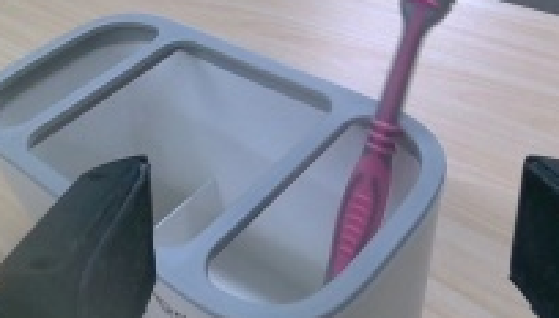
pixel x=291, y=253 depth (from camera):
24.0 cm
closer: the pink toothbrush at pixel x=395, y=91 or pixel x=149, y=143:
The pink toothbrush at pixel x=395, y=91
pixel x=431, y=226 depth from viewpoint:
15.4 cm
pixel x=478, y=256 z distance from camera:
26.7 cm
